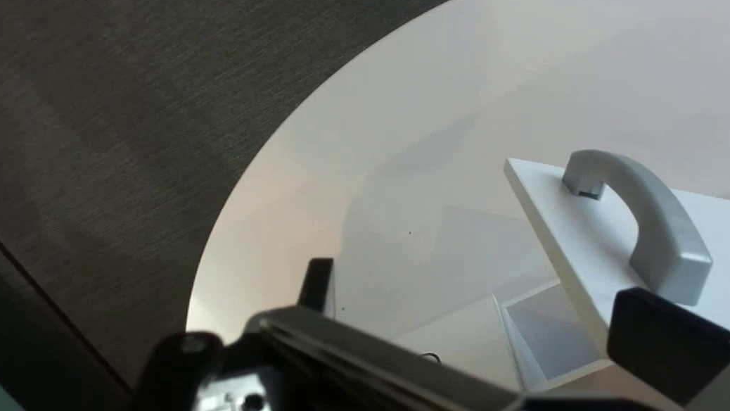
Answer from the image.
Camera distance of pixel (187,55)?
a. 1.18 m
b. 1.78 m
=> a
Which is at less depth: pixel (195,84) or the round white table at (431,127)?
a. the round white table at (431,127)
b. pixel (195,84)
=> a
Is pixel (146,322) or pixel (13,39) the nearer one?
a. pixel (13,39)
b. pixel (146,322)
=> a
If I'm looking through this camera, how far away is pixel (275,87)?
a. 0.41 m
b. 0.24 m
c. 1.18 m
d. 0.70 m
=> c
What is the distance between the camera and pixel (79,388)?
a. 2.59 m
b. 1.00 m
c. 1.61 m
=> c
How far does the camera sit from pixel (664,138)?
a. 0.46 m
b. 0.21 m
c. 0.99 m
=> a
